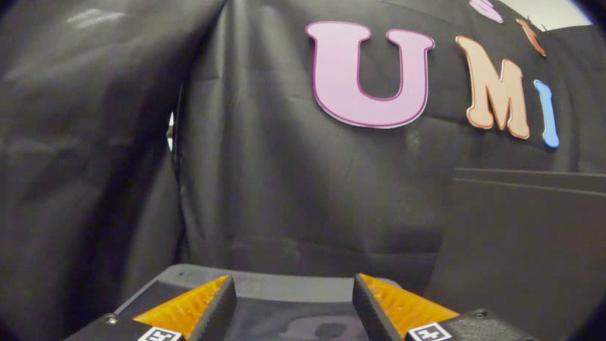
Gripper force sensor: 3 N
Operator: How far is the point at (139, 123) from where the picture was taken? Answer in cm. Roughly is fine. Spell it out.
Robot: Thirty-two centimetres
Operator: Could you estimate how far the black cloth wall near (295, 200) is from the camera? Answer in cm. Roughly is fine. Spell it out.
Robot: Fifty-one centimetres
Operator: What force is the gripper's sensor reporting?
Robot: The gripper's force sensor reports 3 N.
Operator: the point at (497, 191) or the point at (276, 41) nearer to camera
Robot: The point at (497, 191)
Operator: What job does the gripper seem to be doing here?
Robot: None that's clear; the gripper looks empty
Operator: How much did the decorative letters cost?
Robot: I can't tell what the letters cost from a photo.
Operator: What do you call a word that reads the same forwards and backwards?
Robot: A word that reads the same both ways is called a palindrome.
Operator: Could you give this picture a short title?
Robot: Colorful letters on black cloth
